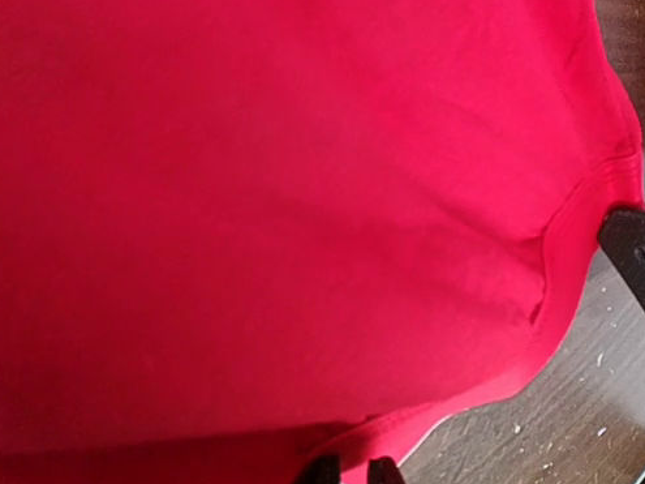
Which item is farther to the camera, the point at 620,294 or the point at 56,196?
the point at 620,294

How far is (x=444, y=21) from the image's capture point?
82mm

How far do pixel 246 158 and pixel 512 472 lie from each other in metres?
0.16

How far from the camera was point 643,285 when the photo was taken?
11.9 cm

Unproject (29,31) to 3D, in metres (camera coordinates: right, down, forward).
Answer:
(-0.044, -0.031, 0.050)

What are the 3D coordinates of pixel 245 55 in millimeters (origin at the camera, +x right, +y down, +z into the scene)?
(-13, -30, 66)

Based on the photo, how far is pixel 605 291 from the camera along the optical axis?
0.15 metres

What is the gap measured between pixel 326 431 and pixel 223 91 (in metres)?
0.07

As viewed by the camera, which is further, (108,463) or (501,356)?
(501,356)

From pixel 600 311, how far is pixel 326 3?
0.16m

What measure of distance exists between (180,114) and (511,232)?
0.08m

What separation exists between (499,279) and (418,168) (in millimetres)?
38

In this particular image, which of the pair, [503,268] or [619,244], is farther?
[619,244]

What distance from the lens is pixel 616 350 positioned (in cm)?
17.6

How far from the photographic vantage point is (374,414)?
9.3 cm

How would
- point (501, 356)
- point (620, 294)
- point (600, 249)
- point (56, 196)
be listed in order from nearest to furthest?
point (56, 196), point (501, 356), point (600, 249), point (620, 294)

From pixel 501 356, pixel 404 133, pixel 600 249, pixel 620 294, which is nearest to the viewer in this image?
pixel 404 133

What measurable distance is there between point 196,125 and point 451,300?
0.07m

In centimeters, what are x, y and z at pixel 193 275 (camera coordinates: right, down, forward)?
(-2.1, 0.5, 7.0)

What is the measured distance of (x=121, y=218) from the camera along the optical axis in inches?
2.47

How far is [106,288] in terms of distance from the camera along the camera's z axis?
0.208 ft

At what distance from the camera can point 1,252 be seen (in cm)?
5.5

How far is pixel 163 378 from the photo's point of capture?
0.07 meters
